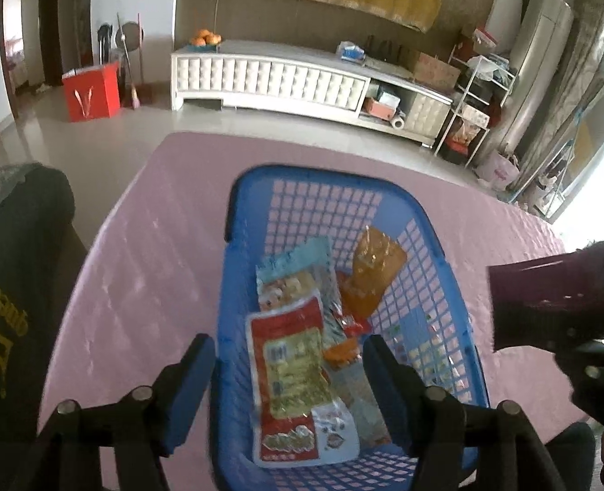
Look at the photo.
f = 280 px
i need the depth for the spot at (309, 119)
Answer in centimetres. Roughly is fine. Spell it out.
Answer: one hundred fifty-two centimetres
camera to the spot at (311, 315) distance pls
Answer in centimetres. Roughly is fine. Spell it out.
Answer: twenty-three centimetres
depth of the spot at (79, 189)
Answer in centimetres. Roughly is fine. Spell it out.
Answer: eighty-eight centimetres
How far does the spot at (333, 317) lie from the point of view of this shot (centimetres)? Roughly is fine. Spell it out.
Answer: twenty-four centimetres
Which is the more faraway one, the spot at (133, 289) or the spot at (183, 73)?
Answer: the spot at (183, 73)
I want to know how far the spot at (148, 248) is from the camera. Answer in centimetres. Roughly is fine. Spell it out.
Answer: twenty-nine centimetres
